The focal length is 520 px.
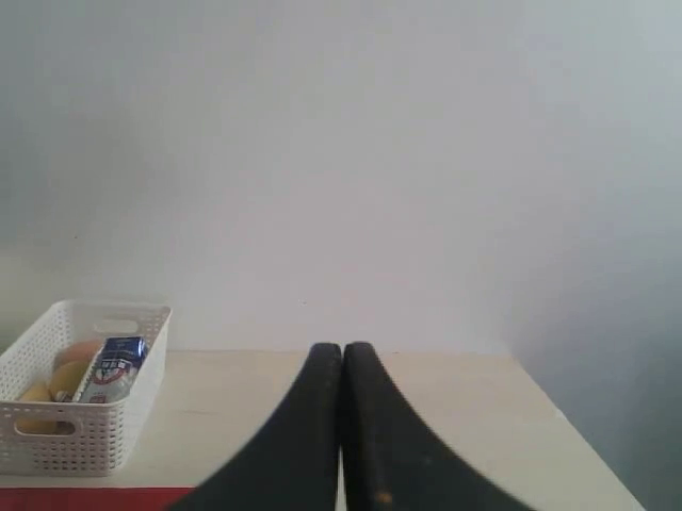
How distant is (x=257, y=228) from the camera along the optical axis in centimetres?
70.0

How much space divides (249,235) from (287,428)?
63.2 centimetres

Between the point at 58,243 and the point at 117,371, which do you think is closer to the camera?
the point at 117,371

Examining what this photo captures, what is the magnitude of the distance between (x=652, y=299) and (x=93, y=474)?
0.789 meters

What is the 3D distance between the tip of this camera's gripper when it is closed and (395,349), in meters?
0.695

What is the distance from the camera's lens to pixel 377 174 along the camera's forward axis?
27.22 inches

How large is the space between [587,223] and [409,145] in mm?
288

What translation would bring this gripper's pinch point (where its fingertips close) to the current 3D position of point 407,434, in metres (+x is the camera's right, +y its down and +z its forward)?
(0.011, -0.002, -0.041)

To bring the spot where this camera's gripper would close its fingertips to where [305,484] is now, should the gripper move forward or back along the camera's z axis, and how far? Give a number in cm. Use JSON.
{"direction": "back", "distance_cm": 5.5}

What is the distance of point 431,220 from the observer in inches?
28.50

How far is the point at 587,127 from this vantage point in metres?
0.701

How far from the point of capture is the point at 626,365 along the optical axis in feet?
2.789

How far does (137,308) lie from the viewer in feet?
2.248

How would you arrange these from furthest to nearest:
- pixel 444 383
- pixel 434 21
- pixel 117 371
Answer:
pixel 444 383, pixel 434 21, pixel 117 371

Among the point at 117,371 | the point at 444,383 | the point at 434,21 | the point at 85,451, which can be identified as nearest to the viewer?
the point at 85,451

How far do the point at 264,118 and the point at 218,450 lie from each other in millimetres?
387

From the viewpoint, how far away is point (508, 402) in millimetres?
706

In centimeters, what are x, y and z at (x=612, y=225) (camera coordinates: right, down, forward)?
(39.1, -1.4, 75.7)

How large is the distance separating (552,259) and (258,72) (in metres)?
0.486

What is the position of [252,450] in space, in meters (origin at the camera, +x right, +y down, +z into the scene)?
(-0.012, 0.030, 0.074)

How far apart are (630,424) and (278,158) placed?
0.742 metres

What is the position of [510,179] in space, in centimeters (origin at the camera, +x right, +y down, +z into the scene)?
(23.4, -7.6, 71.5)

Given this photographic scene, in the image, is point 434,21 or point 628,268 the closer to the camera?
point 434,21

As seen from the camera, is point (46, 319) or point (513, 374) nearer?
point (46, 319)

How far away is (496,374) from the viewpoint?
0.774 meters

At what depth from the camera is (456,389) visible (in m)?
0.724

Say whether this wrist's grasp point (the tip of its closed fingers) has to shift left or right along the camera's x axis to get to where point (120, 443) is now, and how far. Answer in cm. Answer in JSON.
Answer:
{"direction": "left", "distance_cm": 21.3}
